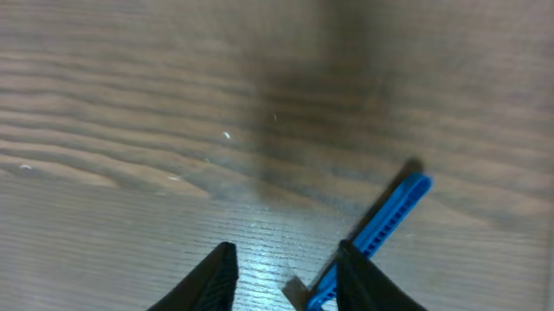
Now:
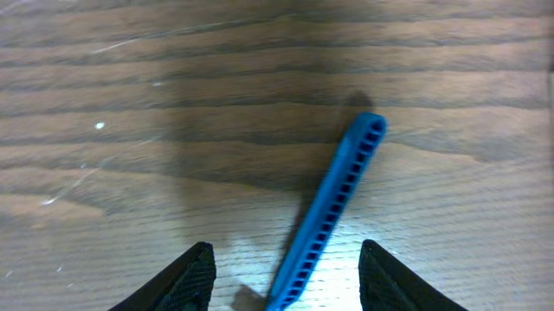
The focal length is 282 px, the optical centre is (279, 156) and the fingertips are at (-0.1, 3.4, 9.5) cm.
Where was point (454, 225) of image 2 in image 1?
[464, 272]
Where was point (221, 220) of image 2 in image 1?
[293, 223]
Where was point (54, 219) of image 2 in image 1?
[173, 192]
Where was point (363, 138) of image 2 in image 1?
[413, 190]
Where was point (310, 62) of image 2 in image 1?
[384, 129]
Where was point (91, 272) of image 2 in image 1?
[187, 238]
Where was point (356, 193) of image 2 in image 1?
[397, 228]
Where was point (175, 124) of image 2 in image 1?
[279, 147]
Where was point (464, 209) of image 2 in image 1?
[474, 261]
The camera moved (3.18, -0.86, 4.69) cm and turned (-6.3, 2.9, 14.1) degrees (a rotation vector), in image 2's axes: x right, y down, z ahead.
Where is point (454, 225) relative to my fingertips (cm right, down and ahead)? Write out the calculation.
Match in image 1: (464, 272)
Lens distortion: small
With the camera's turn undone = (464, 272) rotated by (6.3, -2.9, -14.1) degrees = (457, 191)
Parallax in y = 191 - 225 = -34 px
Pixels from centre = 191 - 156 = 35 px
Depth = (focal length × move down - pixels from centre × move ahead) / parallax = (282 × (-0.86) - 35 × 4.69) / (-34) = (-242.52 - 164.15) / (-34) = -406.67 / (-34) = 12.0 cm
Right of the camera = (x - centre x) × depth / focal length = (454 - 279) × 12.0 / 282 = 7.4 cm
Down from the camera = (y - centre y) × depth / focal length = (225 - 156) × 12.0 / 282 = 2.9 cm
From the fingertips = (right, down, depth) - fingertips = (7.4, 2.9, 12.0) - (-0.1, 3.4, 9.5) = (7.5, -0.5, 2.5) cm
Between the fingers? no
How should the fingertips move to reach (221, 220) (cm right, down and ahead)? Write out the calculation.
Match in image 1: (293, 223)
Lens distortion: small
With the camera's turn undone = (293, 223) rotated by (6.3, -2.9, -14.1) degrees = (291, 188)
Parallax in x = 291 - 221 = 70 px
Pixels from centre = 291 - 279 = 12 px
Depth = (focal length × move right - pixels from centre × move ahead) / parallax = (282 × 3.18 - 12 × 4.69) / 70 = (896.76 - 56.28) / 70 = 840.48 / 70 = 12.0 cm
Right of the camera = (x - centre x) × depth / focal length = (221 - 279) × 12.0 / 282 = -2.5 cm
Down from the camera = (y - centre y) × depth / focal length = (220 - 156) × 12.0 / 282 = 2.7 cm
From the fingertips = (right, down, depth) - fingertips = (-2.5, 2.7, 12.0) - (-0.1, 3.4, 9.5) = (-2.4, -0.7, 2.5) cm
Between the fingers? no
